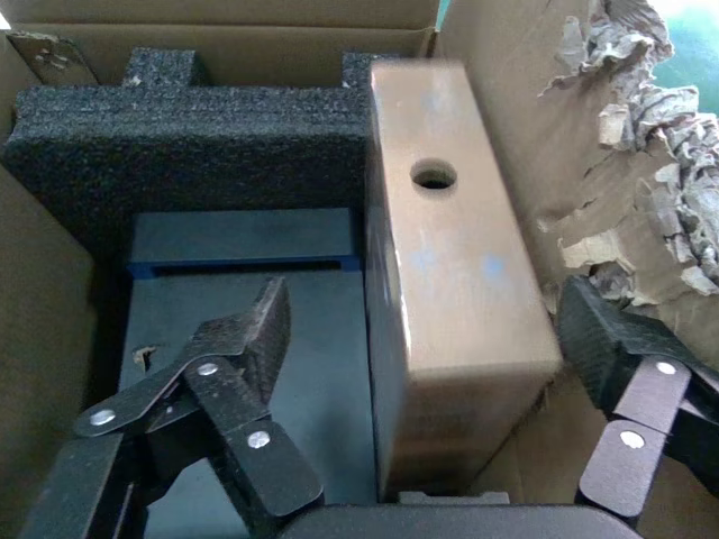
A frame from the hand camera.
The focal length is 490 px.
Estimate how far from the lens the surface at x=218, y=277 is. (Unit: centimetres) 34.4 centimetres
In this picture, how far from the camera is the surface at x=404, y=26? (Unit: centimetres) 33.5 centimetres
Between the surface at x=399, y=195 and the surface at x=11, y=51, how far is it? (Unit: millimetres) 283 millimetres
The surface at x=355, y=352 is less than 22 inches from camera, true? yes
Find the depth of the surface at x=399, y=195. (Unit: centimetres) 18.8 centimetres
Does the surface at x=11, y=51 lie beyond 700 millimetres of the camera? no
